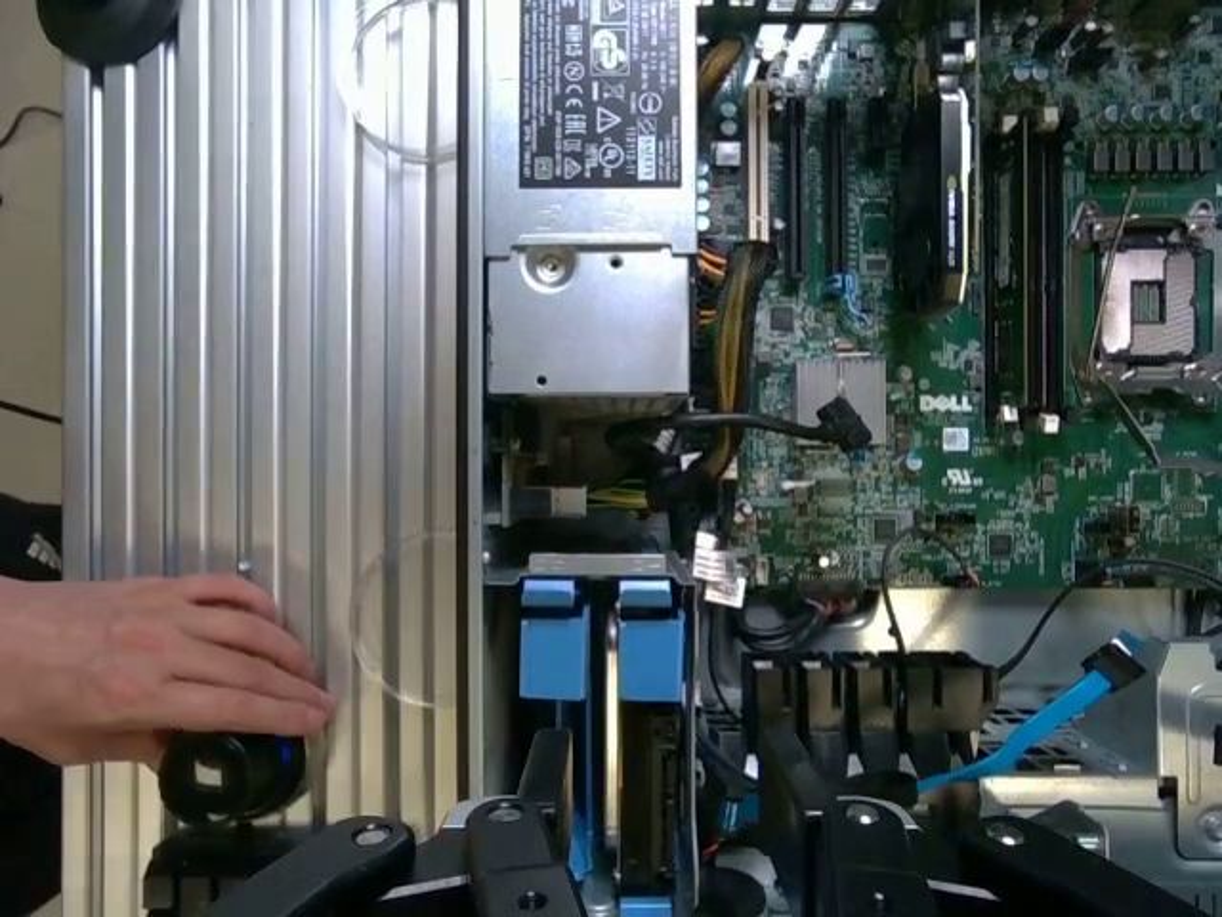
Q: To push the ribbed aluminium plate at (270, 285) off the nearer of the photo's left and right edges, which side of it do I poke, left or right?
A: right
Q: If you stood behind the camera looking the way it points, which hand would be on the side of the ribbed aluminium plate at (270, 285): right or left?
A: left
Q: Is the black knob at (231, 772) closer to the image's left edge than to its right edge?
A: yes
